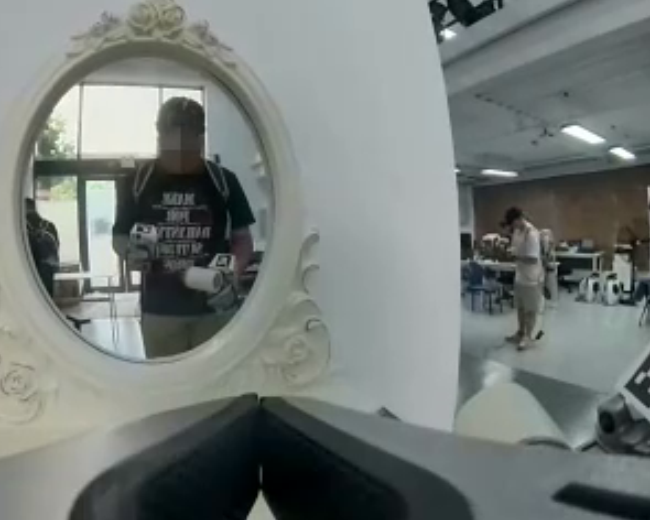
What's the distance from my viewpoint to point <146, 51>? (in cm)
46.4 cm

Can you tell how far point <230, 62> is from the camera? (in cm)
52.8 cm

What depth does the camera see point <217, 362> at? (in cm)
56.1 cm

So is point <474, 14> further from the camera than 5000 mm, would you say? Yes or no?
no

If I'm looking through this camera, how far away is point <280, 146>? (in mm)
603 mm

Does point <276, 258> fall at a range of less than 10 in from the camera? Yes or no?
no

